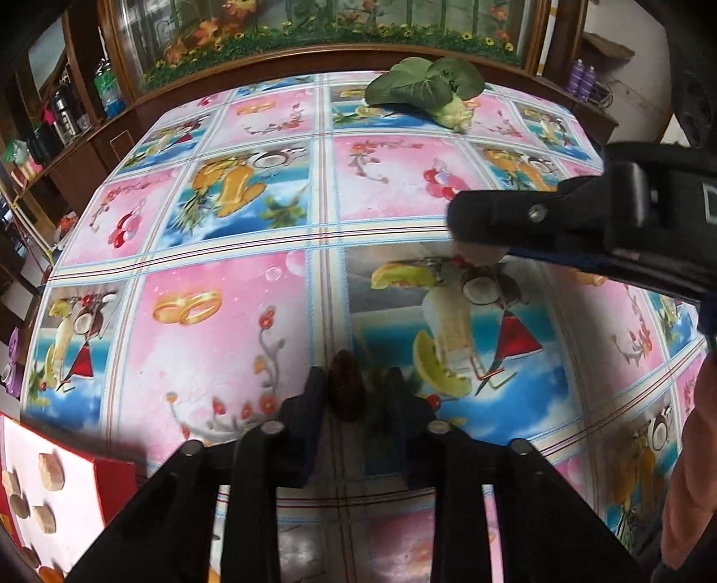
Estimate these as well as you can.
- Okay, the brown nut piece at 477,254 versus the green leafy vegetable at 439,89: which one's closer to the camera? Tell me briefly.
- the brown nut piece
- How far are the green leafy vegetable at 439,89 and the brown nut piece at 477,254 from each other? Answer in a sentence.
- My estimate is 250 millimeters.
